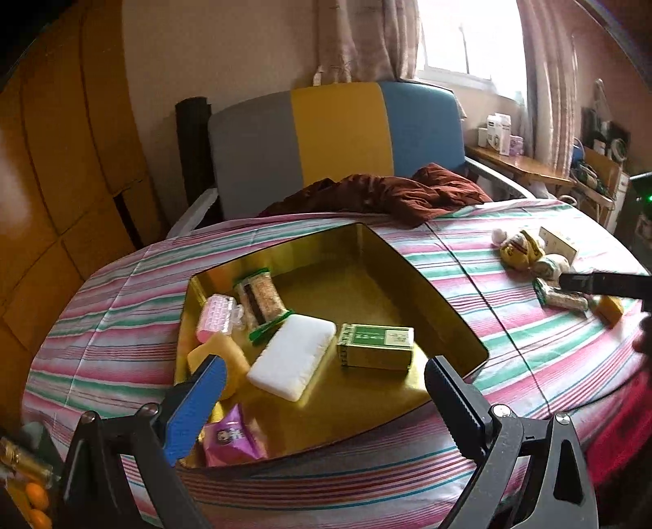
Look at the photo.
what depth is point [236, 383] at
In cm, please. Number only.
22.9
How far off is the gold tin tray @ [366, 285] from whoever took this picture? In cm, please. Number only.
34.5
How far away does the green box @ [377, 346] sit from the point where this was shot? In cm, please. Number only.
22.1
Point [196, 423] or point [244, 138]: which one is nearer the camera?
point [196, 423]
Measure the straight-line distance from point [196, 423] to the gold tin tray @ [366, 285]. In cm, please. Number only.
29.5
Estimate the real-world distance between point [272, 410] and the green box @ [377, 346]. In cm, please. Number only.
11.9
